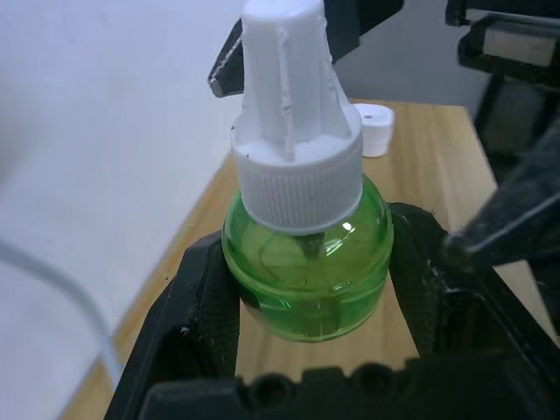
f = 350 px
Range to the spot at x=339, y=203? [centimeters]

6.7

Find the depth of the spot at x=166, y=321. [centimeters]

6.4

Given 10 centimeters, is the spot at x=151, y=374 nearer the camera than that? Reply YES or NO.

YES

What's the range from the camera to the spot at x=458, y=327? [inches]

2.6

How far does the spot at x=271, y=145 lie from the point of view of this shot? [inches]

2.5

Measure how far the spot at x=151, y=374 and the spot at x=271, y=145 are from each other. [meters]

0.045

